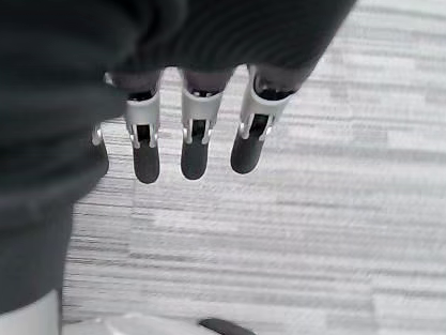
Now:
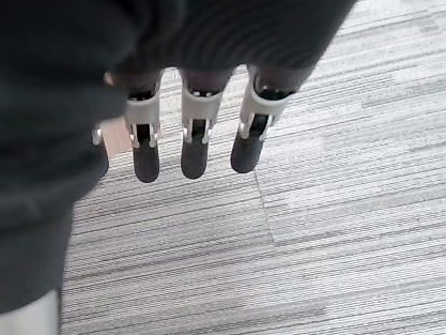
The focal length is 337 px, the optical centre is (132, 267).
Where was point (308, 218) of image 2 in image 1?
[166, 239]
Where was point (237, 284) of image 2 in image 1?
[81, 283]
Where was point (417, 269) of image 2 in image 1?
[243, 310]
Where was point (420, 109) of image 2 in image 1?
[300, 166]
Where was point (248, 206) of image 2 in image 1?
[118, 212]
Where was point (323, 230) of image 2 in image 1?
[175, 253]
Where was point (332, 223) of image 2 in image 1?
[185, 248]
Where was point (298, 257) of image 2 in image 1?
[144, 272]
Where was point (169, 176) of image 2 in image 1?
hidden
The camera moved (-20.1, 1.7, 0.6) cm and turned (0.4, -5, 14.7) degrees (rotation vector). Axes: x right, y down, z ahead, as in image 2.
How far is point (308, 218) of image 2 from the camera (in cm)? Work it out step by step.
Same point in image 1: (166, 239)
Lens distortion: small
Corrected for the turn = (166, 239) rotated by (-0.4, 5, -14.7) degrees = (188, 229)
Disparity in x = 188 − 308 = -120 px
Pixels from centre = 188 − 132 = 56 px
Depth = (focal length × move right − pixels from centre × move ahead) ÷ disparity = (337 × (-20.1) − 56 × 0.6) ÷ (-120) = (-6773.7 − 33.6) ÷ (-120) = -6807.3 ÷ (-120) = 56.7 cm
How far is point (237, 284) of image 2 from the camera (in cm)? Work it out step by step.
Same point in image 1: (81, 283)
Lens distortion: small
Corrected for the turn = (81, 283) rotated by (-0.4, 5, -14.7) degrees = (116, 294)
Disparity in x = 116 − 237 = -121 px
Pixels from centre = 116 − 132 = -16 px
Depth = (focal length × move right − pixels from centre × move ahead) ÷ disparity = (337 × (-20.1) − (-16) × 0.6) ÷ (-121) = (-6773.7 − (-9.6)) ÷ (-121) = -6764.1 ÷ (-121) = 55.9 cm
